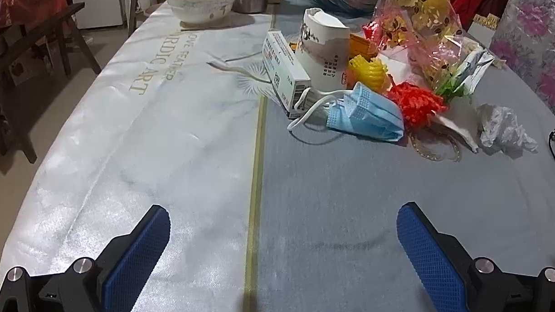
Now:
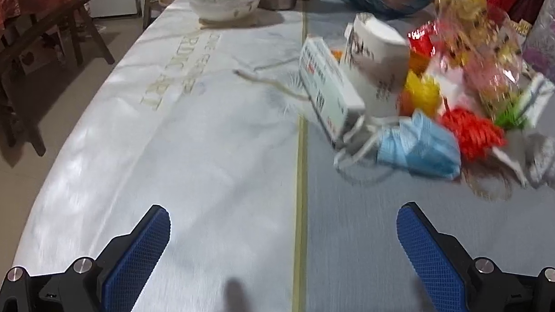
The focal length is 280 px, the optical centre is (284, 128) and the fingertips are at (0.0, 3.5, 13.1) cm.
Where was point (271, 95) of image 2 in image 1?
[239, 80]
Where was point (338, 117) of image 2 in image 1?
[289, 90]
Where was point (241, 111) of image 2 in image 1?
[213, 93]
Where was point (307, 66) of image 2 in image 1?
[267, 54]
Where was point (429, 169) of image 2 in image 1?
[374, 134]
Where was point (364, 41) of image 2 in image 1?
[311, 29]
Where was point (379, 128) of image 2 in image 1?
[325, 99]
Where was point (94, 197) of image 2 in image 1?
[90, 161]
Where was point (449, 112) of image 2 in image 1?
[394, 87]
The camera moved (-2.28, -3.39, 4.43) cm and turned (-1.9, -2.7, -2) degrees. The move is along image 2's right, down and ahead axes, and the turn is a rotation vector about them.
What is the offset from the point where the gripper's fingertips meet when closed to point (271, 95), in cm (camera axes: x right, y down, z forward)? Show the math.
In image 1: (239, 80)
Lens distortion: small
Corrected for the turn = (239, 80) rotated by (1.9, 2.7, 2) degrees = (254, 69)
Shift in y = 69 - 95 = -26 px
Pixels from centre = 69 - 128 = -59 px
Depth = (focal length · move down - pixels from centre · move ahead) / shift = (280 · (-3.39) - (-59) · 4.43) / (-26) = (-949.2 - (-261.37)) / (-26) = -687.83 / (-26) = 26.5 cm
Right of the camera = (x - centre x) · depth / focal length = (271 - 284) · 26.5 / 280 = -1.2 cm
Down from the camera = (y - centre y) · depth / focal length = (95 - 128) · 26.5 / 280 = -3.1 cm
Offset = (right, down, depth) - fingertips = (-1.2, -3.1, 26.5) - (0.0, 3.5, 13.1) = (-1.2, -6.6, 13.4) cm
Would the fingertips close on that exact spot? no
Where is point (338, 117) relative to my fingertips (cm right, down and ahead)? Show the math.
In image 1: (289, 90)
Lens distortion: small
Corrected for the turn = (289, 90) rotated by (1.9, 2.7, 2) degrees = (304, 81)
Shift in y = 81 - 117 = -36 px
Pixels from centre = 81 - 128 = -47 px
Depth = (focal length · move down - pixels from centre · move ahead) / shift = (280 · (-3.39) - (-47) · 4.43) / (-36) = (-949.2 - (-208.21)) / (-36) = -740.99 / (-36) = 20.6 cm
Right of the camera = (x - centre x) · depth / focal length = (338 - 284) · 20.6 / 280 = 4.0 cm
Down from the camera = (y - centre y) · depth / focal length = (117 - 128) · 20.6 / 280 = -0.8 cm
Offset = (right, down, depth) - fingertips = (4.0, -0.8, 20.6) - (0.0, 3.5, 13.1) = (4.0, -4.3, 7.5) cm
Would the fingertips close on that exact spot? no
